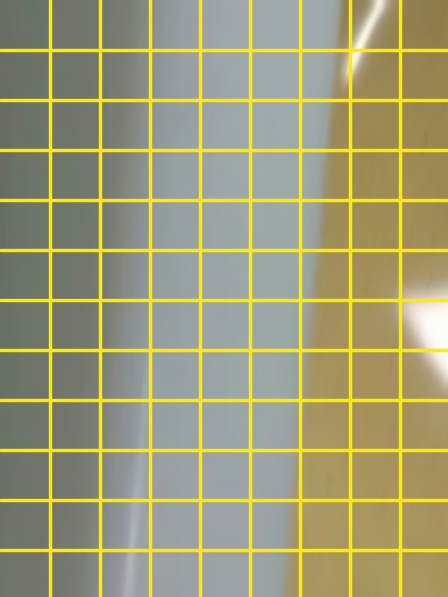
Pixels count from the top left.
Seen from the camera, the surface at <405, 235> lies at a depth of 34 cm.
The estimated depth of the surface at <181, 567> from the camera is 14 cm.
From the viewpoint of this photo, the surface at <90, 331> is 13 cm away.
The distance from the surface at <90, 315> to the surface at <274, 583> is 4 cm.
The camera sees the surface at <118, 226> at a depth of 13 cm.
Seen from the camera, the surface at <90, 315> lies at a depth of 13 cm.
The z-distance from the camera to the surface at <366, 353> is 33 cm.
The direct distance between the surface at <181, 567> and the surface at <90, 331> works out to 3 cm.
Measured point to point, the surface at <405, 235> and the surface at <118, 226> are 21 cm apart.
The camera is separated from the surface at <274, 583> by 15 cm.
